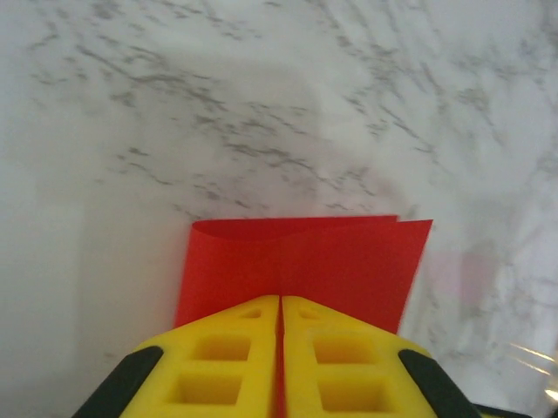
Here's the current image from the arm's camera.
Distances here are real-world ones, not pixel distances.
straight-line distance the spot at column 80, row 47 to the spot at column 17, row 30:
1.0 cm
the spot at column 241, row 142 z distance from camera:
9.1 cm
camera-to-spot at column 80, row 47 distance:
6.7 cm
